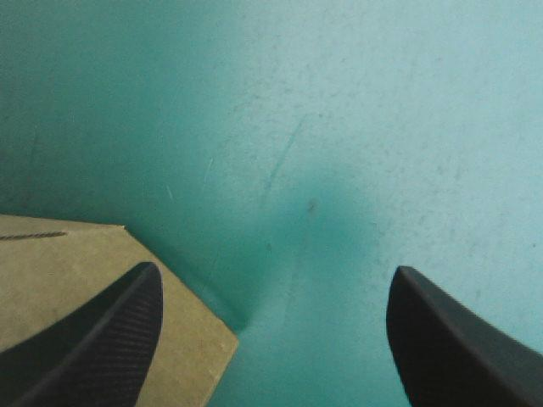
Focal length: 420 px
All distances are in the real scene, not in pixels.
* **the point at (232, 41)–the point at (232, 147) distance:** 6.9 cm
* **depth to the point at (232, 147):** 27.5 cm
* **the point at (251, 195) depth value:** 27.4 cm
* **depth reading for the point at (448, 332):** 8.6 cm
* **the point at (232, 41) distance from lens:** 27.3 cm
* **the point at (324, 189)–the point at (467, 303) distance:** 11.2 cm
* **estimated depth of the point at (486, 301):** 25.9 cm
